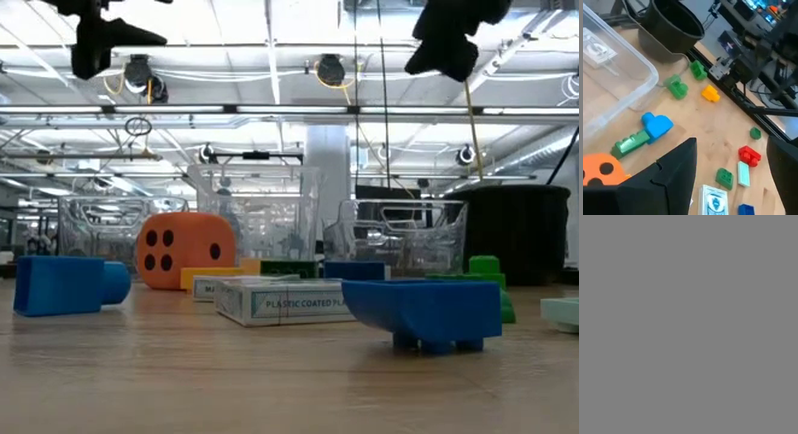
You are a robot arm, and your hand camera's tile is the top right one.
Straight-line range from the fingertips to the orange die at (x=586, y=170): 21.2 cm.
